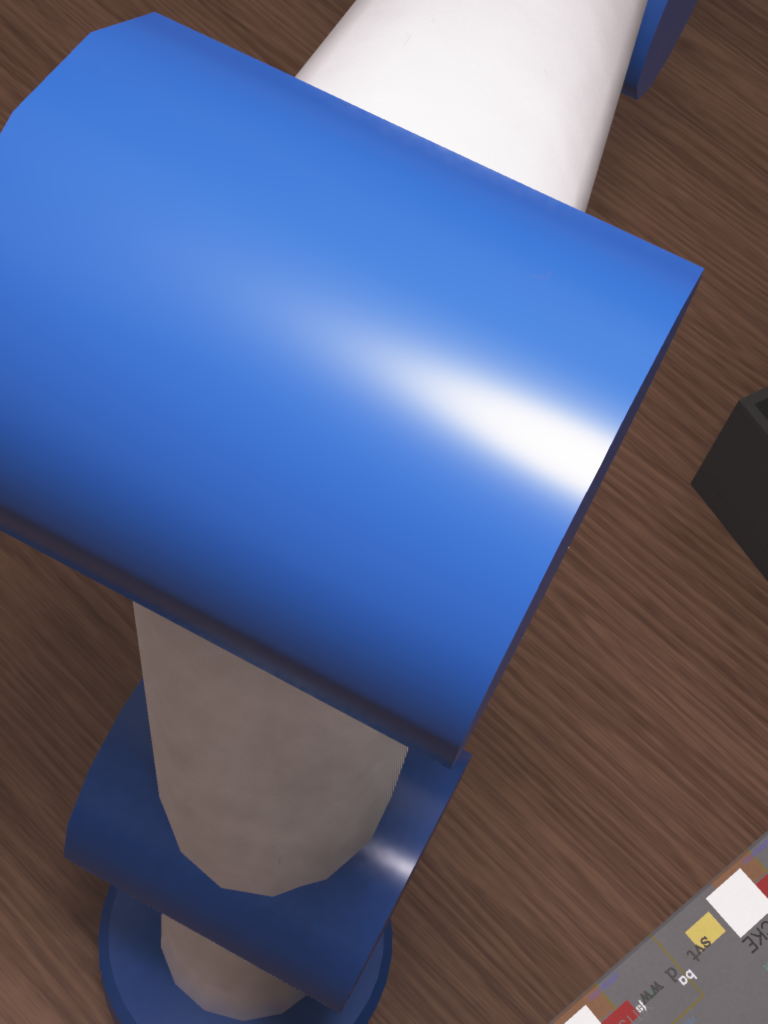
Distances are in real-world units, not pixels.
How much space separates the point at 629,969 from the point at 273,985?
8.29 inches

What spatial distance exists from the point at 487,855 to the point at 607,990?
12.05 inches

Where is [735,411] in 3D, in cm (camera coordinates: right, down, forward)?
(17.0, -4.9, 70.8)

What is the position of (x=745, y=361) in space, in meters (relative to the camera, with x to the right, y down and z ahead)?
(0.201, -0.084, 0.814)

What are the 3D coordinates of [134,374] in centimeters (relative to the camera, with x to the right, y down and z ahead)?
(-3.5, -1.9, 20.3)

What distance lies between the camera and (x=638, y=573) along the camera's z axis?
28.82 inches

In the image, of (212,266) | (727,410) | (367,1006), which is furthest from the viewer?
(727,410)

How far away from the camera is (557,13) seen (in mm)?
318

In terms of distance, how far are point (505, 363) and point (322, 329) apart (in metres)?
0.025

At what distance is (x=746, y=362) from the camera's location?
0.814 metres

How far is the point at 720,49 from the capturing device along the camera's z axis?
95.1cm

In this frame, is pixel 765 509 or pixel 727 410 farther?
pixel 727 410

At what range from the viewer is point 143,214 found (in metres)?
0.203

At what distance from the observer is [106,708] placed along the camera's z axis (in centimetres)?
65.7

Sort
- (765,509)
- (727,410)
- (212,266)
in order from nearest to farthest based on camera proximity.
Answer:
(212,266) → (765,509) → (727,410)

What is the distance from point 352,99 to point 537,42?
0.062m

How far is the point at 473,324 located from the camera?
0.649ft

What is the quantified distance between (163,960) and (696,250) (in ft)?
1.673

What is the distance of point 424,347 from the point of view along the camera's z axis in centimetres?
19.7

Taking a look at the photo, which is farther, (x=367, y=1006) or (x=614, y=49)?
(x=367, y=1006)

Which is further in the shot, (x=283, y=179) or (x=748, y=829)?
(x=748, y=829)

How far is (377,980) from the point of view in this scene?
0.576 meters

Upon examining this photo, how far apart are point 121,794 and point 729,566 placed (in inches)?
16.08
